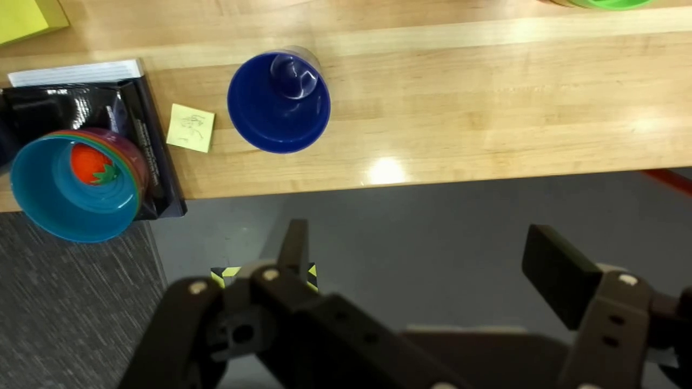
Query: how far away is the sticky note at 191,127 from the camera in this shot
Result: Approximately 49.3 cm.
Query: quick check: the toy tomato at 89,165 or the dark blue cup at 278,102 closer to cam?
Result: I'd say the toy tomato.
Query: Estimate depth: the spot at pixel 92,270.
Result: 178.8 cm from the camera.
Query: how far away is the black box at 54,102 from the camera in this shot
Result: It's 43.1 cm away.
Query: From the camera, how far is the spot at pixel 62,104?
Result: 43.1 cm.
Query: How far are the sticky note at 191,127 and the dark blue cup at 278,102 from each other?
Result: It comes to 12.3 cm.
